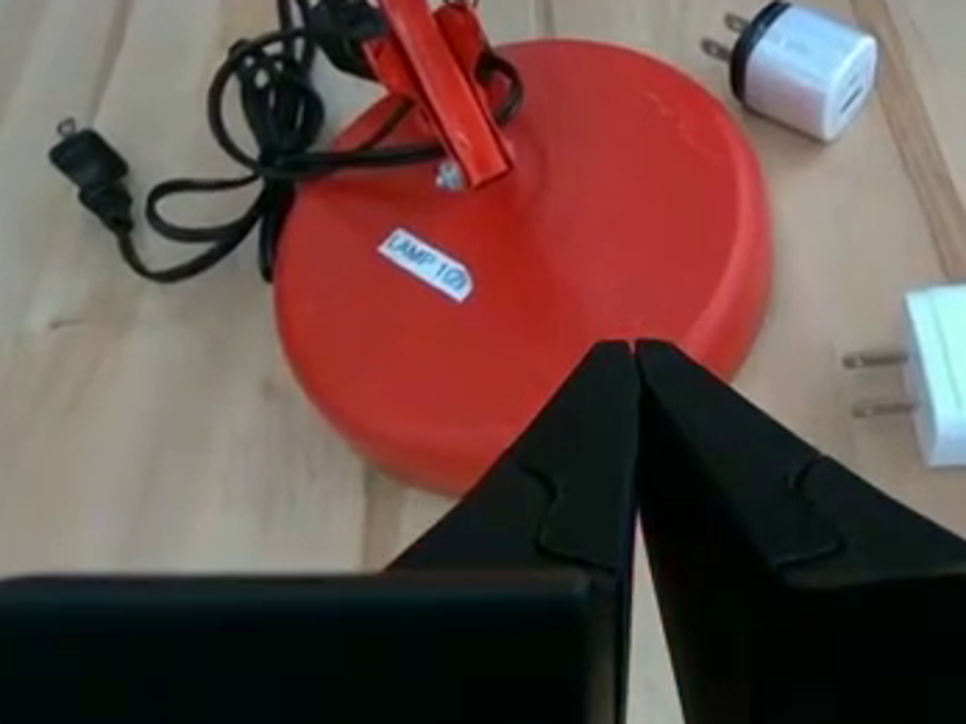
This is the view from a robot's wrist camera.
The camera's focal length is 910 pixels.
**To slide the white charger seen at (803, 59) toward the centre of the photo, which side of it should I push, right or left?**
Right

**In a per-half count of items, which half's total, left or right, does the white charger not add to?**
Left

